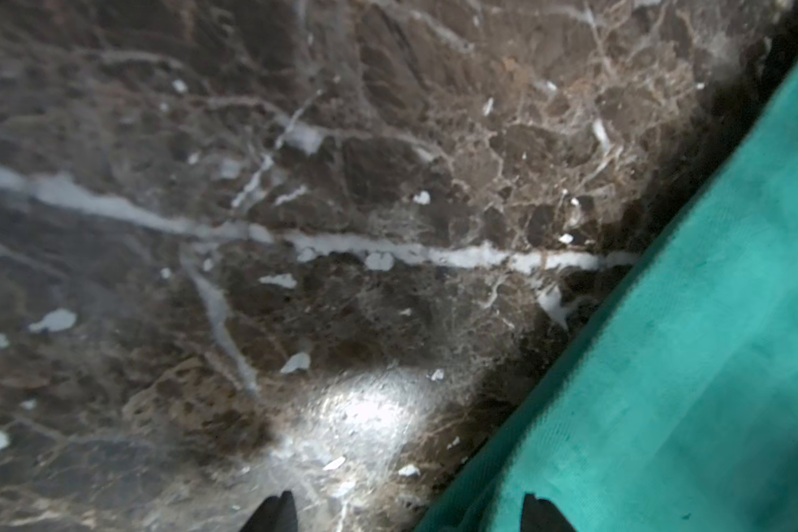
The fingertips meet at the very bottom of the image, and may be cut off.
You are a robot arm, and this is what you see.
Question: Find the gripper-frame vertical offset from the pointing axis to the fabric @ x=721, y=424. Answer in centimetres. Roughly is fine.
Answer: Move the gripper 3 cm down.

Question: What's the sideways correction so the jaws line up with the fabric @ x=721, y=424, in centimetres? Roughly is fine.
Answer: That's 13 cm right.

